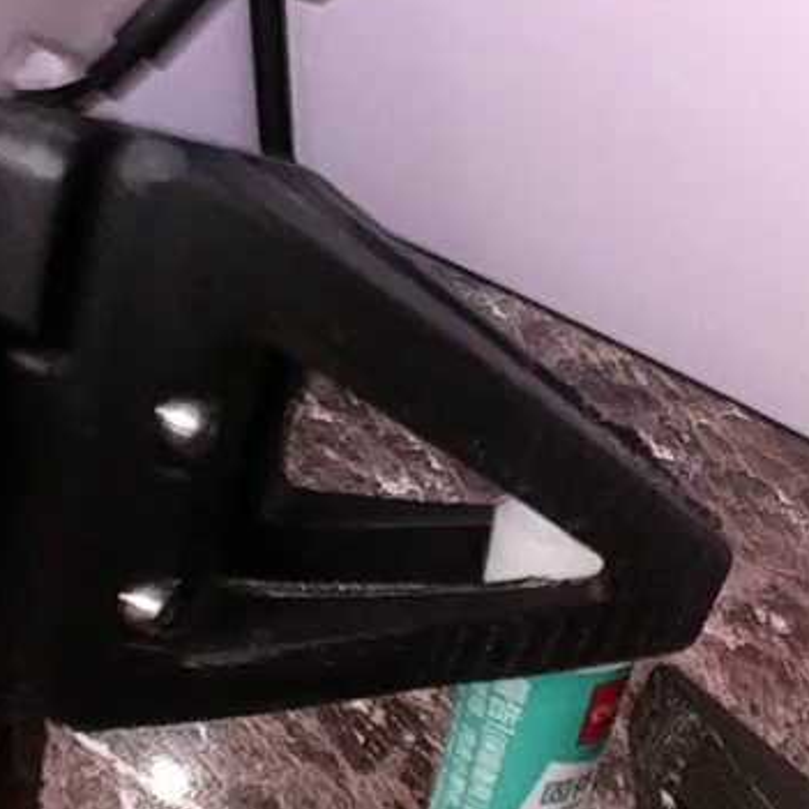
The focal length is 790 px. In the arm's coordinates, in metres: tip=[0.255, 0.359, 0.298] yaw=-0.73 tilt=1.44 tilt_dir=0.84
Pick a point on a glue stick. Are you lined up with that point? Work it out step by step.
Glue stick: pixel (519, 782)
Spot straight below the gripper: (338, 714)
Error right in the image: about 0.024 m
Error up in the image: about -0.008 m
Image right, in the arm's axes = (cos(yaw), sin(yaw)) = (cos(-0.73), sin(-0.73)) = (0.745, -0.667)
Image up, in the arm's axes = (-sin(yaw), cos(yaw)) = (0.667, 0.745)
Move = error right * image right + error up * image up = 0.024 * (0.745, -0.667) + (-0.008) * (0.667, 0.745) = (0.013, -0.022) m
New position = tip + move = (0.255, 0.359) + (0.013, -0.022) = (0.268, 0.337) m
Distance to move = sqrt(0.013^2 + (-0.022)^2) = 0.026 m
Lined up (within 0.02 m)? 0.026 >= 0.02, so no
